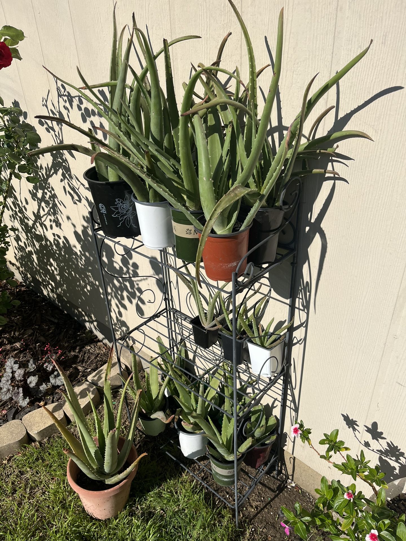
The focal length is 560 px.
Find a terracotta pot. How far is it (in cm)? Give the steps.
Pixel: (103, 497)
Opposite edges: (83, 503), (137, 469)
Apparent size = sqrt((137 - 83)^2 + (503 - 469)^2) = 64 px
Actual size: about 18.5 cm
Distance = focal length * actual size / apparent size = 560 * 18.5 / 64 = 161.9 cm
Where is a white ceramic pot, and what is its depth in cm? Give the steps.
Pixel: (155, 224)
Opposite edges: (133, 195), (163, 247)
Apparent size = sqrt((163 - 133)^2 + (247 - 195)^2) = 60 px
Actual size: about 14.7 cm
Distance = focal length * actual size / apparent size = 560 * 14.7 / 60 = 137.2 cm
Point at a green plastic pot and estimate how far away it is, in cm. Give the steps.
Pixel: (185, 235)
Opposite edges: (180, 210), (189, 262)
Apparent size = sqrt((189 - 180)^2 + (262 - 210)^2) = 53 px
Actual size: about 12.3 cm
Distance = focal length * actual size / apparent size = 560 * 12.3 / 53 = 130.0 cm
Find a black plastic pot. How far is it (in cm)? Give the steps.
Pixel: (113, 206)
Opposite edges: (91, 167), (131, 238)
Apparent size = sqrt((131 - 91)^2 + (238 - 167)^2) = 81 px
Actual size: about 20.8 cm
Distance = focal length * actual size / apparent size = 560 * 20.8 / 81 = 143.8 cm
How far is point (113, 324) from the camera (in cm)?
237.6
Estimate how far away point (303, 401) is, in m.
1.57
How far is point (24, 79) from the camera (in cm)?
202.5
